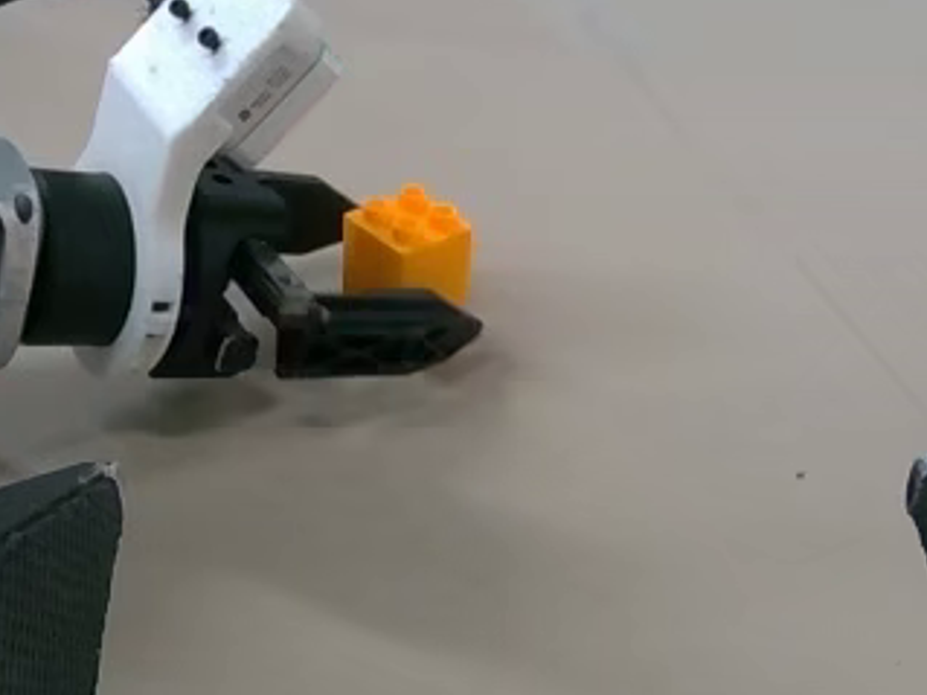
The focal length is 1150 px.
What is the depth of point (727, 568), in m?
0.31
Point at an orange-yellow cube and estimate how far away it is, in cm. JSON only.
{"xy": [408, 242], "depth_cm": 35.8}
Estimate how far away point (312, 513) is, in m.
0.32
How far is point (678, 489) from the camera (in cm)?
33.6
